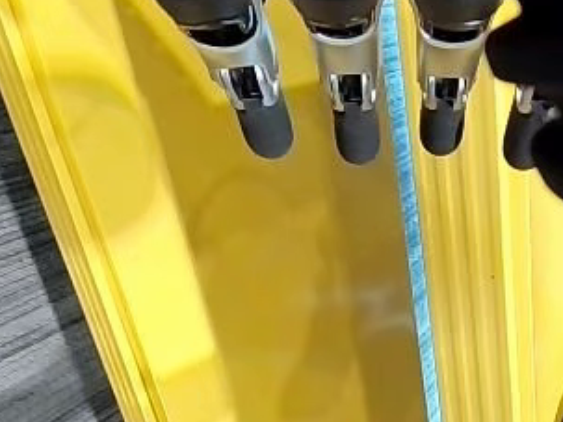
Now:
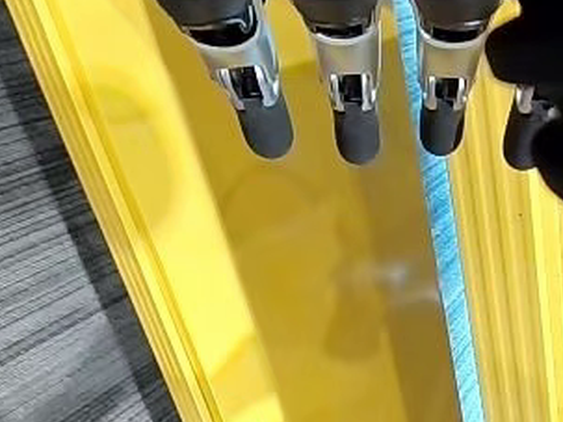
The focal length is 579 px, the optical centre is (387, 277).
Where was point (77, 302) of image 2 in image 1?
[33, 322]
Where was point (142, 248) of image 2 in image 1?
[102, 274]
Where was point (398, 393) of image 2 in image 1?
out of view
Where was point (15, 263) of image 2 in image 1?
out of view
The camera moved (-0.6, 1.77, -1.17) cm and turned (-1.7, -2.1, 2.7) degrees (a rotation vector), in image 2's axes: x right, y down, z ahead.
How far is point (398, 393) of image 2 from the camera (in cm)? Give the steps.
Same point in image 1: out of view, so can't triangulate
Depth by eye ≈ 78.3 cm
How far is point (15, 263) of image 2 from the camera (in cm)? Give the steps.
Same point in image 1: out of view, so can't triangulate
Depth by eye ≈ 56.5 cm
